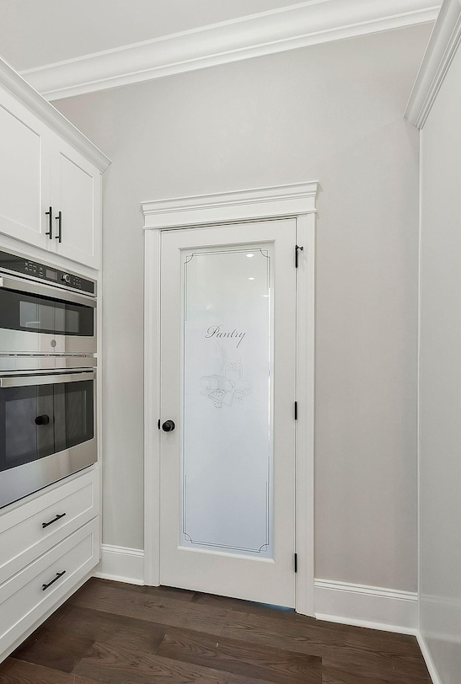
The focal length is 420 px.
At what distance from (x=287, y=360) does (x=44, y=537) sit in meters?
1.40

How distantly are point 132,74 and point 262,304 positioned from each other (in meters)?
1.52

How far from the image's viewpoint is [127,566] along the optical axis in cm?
237

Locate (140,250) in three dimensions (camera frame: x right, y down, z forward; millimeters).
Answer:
(-512, -519, 2392)

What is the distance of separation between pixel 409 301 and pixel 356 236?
404mm

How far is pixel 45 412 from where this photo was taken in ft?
6.33

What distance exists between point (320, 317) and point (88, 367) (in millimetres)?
1267

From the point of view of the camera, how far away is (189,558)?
2264 millimetres

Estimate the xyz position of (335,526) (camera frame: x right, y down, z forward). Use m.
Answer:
(0.51, 0.91, 2.06)

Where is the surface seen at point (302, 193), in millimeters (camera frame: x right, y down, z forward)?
(354, -735, 2093)

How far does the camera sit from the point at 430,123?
1819mm

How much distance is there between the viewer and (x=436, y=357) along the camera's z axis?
1.69 m

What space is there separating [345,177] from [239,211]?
542 mm

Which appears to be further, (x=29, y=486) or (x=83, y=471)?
(x=83, y=471)

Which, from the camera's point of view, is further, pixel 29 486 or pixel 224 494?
pixel 224 494

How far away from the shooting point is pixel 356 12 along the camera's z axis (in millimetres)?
2038

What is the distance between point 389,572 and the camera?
1985 mm

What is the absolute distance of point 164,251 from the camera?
233cm

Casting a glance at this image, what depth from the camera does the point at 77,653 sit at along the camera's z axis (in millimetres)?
1780

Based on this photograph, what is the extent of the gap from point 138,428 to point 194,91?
1.89m

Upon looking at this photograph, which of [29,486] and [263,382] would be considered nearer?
[29,486]
